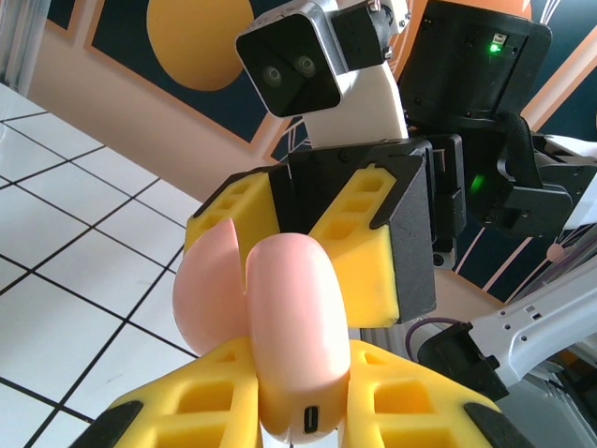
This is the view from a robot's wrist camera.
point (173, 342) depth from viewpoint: 14.9 inches.
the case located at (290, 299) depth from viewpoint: 2.9 inches.
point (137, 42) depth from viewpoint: 23.8 inches.
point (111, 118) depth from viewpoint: 25.8 inches.
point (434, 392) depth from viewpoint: 2.6 inches.
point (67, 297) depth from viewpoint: 13.8 inches.
